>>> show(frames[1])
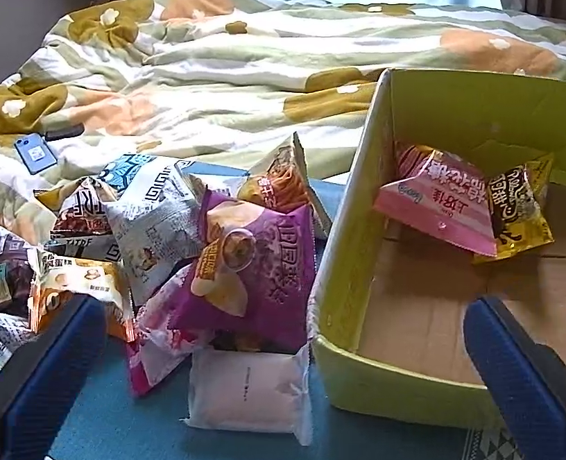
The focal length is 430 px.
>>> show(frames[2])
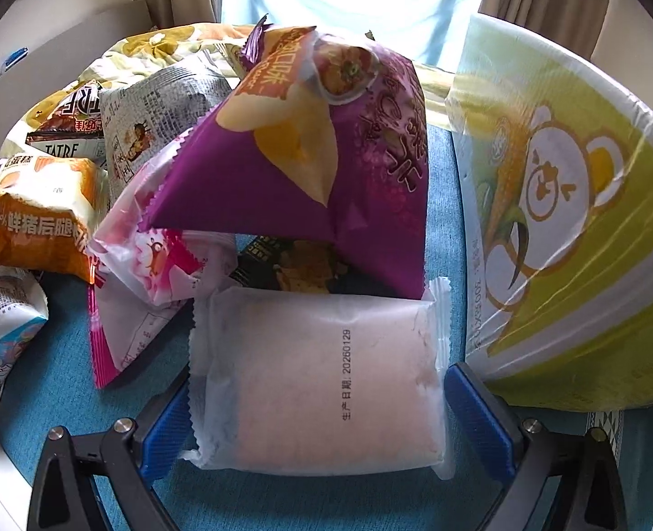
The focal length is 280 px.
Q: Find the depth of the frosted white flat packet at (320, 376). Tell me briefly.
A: Its depth is about 3.1 in.
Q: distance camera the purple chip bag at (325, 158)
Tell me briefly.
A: It's 3.4 in away.
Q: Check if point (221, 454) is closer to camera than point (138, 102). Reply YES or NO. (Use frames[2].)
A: YES
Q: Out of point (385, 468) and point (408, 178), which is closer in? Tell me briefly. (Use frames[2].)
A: I'd say point (385, 468).
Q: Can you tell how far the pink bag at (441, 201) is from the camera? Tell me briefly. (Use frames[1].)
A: About 13.8 in from the camera.
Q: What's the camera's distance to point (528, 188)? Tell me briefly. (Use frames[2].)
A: 3.3 in or so.
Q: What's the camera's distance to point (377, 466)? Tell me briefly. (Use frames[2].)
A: 2.8 in or so.
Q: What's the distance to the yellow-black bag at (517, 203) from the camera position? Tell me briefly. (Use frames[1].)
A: Approximately 13.4 in.
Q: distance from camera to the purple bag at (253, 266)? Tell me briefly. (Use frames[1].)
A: The depth is 13.1 in.
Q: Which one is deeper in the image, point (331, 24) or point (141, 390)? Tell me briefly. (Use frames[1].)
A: It would be point (331, 24).
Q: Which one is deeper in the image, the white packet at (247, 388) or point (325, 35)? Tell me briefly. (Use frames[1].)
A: Point (325, 35) is further.
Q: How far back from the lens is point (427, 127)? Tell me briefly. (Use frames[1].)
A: The camera is 16.3 in from point (427, 127).
